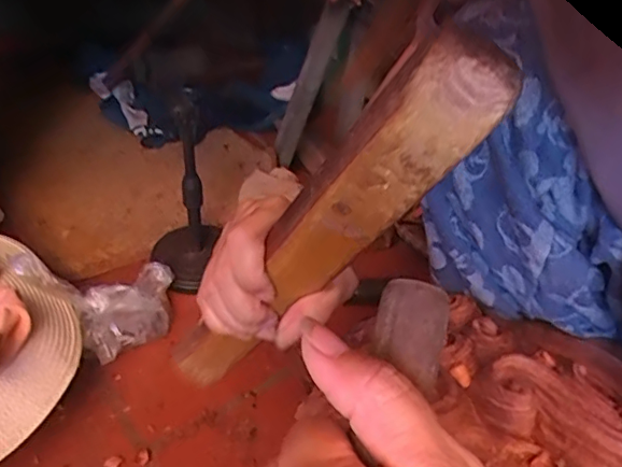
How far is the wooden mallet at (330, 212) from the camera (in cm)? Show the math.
Edges: (493, 43), (202, 383)
True span ≈ 23.0 cm
Span in pixels = √((493 - 202)² + (383 - 43)²) = 448 px
Focal length ≈ 600 px
Distance = focal length · true span / span in pixels = 600 · 23.0 / 448 = 30.8 cm
